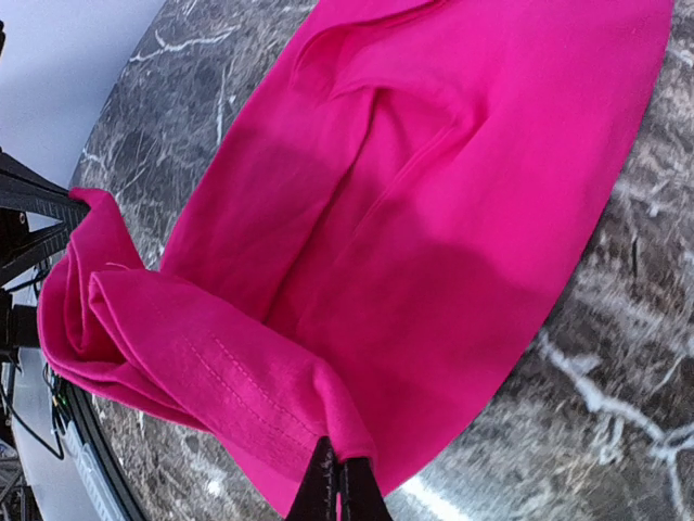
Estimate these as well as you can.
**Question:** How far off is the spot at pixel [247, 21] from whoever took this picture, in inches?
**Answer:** around 11.5 inches

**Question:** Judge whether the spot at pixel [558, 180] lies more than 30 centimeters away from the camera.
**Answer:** no

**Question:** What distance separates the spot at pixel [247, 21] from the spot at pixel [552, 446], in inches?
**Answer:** around 15.3 inches

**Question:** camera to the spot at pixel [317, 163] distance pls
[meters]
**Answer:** around 0.205 meters

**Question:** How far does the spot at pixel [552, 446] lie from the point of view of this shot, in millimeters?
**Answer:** around 128 millimeters

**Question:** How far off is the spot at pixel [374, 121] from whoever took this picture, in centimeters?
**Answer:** around 18.8 centimeters

